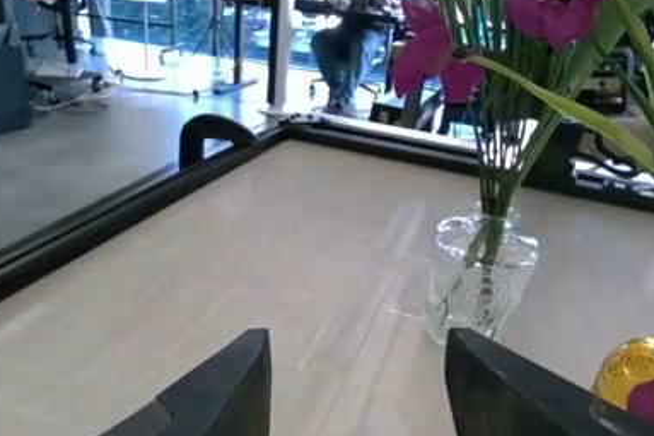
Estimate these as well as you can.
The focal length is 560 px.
The side of the gripper that the yellow vase at <646, 359> is on is the right.
Counting only the direction the gripper points, the yellow vase at <646, 359> is ahead of the jaw tips by 11 centimetres.
The up/down offset of the yellow vase at <646, 359> from the tool axis, in the gripper's frame, is 7 centimetres down.
